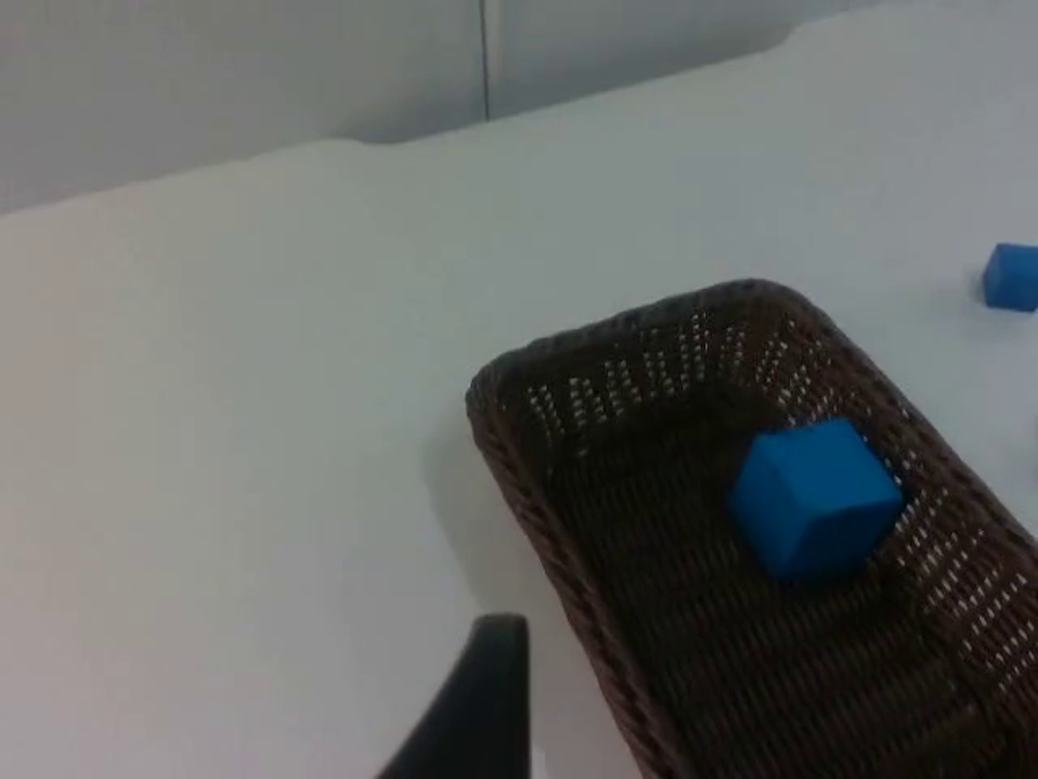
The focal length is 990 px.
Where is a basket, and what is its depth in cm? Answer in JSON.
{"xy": [544, 537], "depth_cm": 42.8}
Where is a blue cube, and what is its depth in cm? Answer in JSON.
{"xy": [811, 499], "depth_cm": 44.2}
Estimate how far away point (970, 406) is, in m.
0.568
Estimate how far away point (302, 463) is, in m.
0.540
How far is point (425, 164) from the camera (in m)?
0.737
